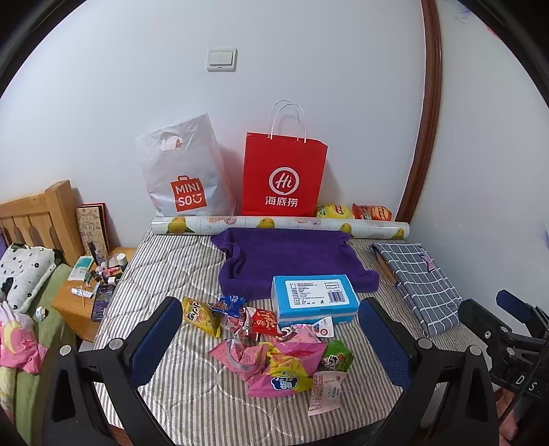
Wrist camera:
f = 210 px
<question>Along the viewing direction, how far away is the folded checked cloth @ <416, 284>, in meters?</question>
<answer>About 0.455 meters</answer>
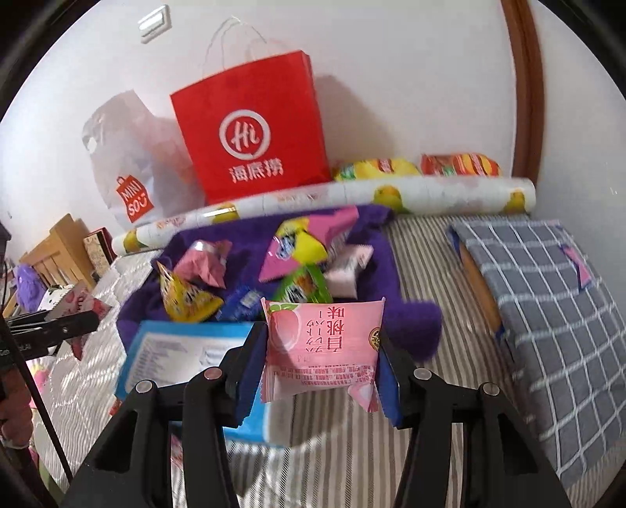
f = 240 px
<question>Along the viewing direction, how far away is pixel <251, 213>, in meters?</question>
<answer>About 0.354 meters</answer>
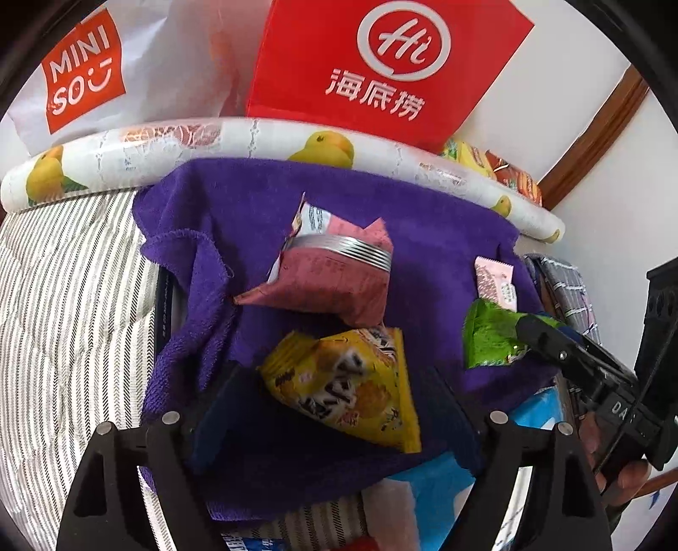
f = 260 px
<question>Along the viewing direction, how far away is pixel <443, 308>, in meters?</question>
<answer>About 0.205 meters</answer>
